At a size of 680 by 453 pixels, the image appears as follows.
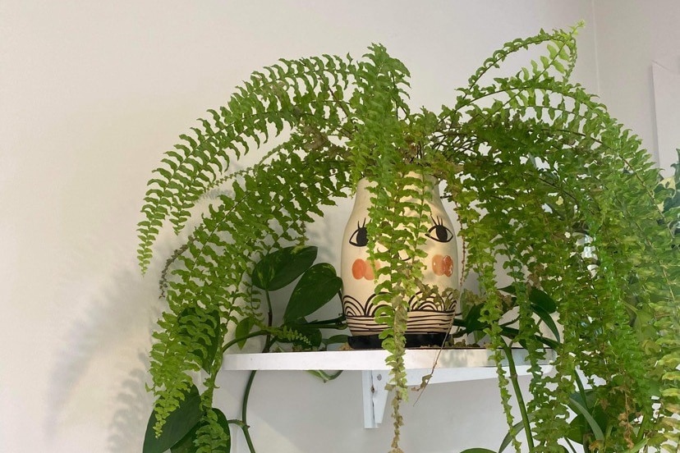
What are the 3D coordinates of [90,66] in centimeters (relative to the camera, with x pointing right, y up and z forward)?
(-34, 22, 87)

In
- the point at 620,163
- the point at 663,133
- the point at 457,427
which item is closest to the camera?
the point at 620,163

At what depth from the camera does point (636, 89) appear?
80.7 inches

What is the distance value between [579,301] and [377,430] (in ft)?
1.74

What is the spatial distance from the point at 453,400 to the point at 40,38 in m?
1.00

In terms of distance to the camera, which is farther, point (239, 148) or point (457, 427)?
point (457, 427)

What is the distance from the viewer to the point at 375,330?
776mm

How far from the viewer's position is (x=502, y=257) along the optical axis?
146 cm

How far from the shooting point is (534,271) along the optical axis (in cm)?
80

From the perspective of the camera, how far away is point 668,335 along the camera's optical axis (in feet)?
2.02

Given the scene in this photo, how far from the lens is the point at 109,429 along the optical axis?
811 mm

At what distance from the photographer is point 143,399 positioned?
847mm

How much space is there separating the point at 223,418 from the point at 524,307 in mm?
399

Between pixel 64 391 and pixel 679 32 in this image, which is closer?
pixel 64 391

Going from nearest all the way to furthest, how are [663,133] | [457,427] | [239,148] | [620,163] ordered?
[620,163] → [239,148] → [457,427] → [663,133]

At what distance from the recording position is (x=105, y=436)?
0.81 m

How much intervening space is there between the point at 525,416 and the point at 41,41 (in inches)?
30.0

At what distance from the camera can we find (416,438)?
1.21 m

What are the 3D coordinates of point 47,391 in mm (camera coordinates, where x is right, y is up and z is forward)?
(-348, -196, 762)

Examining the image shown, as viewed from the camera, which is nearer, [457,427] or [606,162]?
[606,162]

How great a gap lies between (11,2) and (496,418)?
4.00ft

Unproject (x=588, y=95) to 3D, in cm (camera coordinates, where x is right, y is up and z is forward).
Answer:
(29, 15, 74)

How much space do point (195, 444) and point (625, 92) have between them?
6.05 ft
